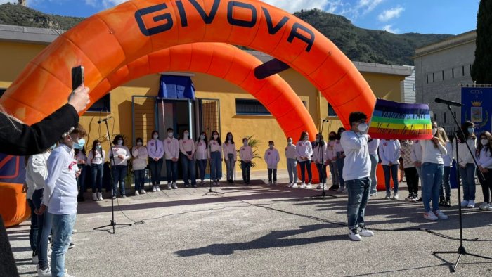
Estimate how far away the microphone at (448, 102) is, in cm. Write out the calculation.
Edges: (434, 99), (462, 106)
Physical span across the view ≈ 37.5 cm
Span in pixels = √((462 − 434)² + (106 − 99)²) = 29 px
Focal length ≈ 390 px
Depth = focal length × physical span / span in pixels = 390 × 37.5 / 29 = 504.3 cm
